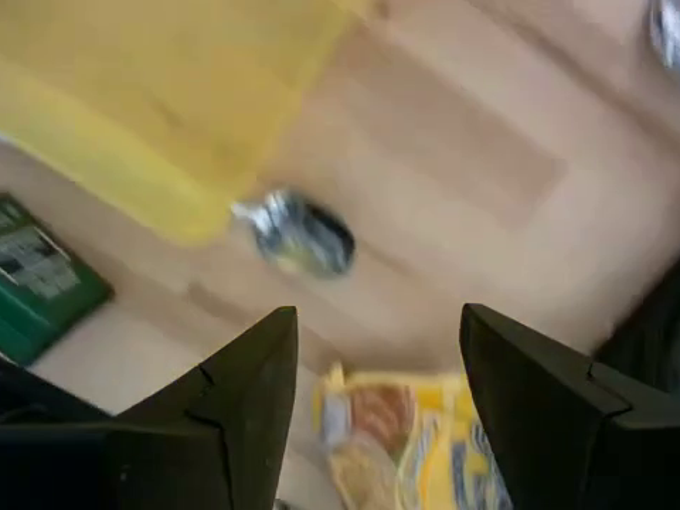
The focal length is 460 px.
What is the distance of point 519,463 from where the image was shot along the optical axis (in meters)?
0.080

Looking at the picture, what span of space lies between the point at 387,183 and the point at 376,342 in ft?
0.308

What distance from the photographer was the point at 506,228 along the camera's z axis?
0.827ft

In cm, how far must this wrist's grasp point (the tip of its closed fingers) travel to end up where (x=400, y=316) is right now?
16.2

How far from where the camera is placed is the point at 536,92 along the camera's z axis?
0.230 metres

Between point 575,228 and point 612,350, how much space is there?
0.075 metres

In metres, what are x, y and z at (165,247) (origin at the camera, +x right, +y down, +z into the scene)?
(-0.098, -0.004, 0.260)

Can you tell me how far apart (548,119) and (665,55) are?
0.059m

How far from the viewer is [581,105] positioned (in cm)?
23.1

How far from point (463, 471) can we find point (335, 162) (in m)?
0.181

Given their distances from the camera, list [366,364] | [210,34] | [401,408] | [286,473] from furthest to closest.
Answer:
[286,473] → [366,364] → [401,408] → [210,34]

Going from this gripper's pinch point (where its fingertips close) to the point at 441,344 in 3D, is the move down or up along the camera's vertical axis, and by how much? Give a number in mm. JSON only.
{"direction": "down", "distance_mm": 35}

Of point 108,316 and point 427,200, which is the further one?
point 108,316

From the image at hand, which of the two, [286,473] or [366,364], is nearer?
[366,364]

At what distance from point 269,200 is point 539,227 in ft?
0.481

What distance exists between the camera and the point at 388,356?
277 mm

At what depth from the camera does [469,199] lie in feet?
0.810

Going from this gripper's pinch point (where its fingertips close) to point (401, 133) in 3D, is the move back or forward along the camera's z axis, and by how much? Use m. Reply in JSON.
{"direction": "forward", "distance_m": 0.128}

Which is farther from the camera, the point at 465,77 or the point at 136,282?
the point at 136,282

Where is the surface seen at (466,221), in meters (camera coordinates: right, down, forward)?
(0.069, -0.018, 0.251)

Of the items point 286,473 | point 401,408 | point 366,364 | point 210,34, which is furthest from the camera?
point 286,473

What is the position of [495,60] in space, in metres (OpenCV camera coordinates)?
(0.076, -0.096, 0.225)

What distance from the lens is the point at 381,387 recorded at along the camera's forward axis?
25.4 centimetres

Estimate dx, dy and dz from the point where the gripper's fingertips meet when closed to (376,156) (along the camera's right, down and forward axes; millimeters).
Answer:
(7, -70, 132)

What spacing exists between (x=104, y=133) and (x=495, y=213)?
0.211 meters

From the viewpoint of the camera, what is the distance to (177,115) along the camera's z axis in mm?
238

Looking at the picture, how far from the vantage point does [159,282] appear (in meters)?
0.267
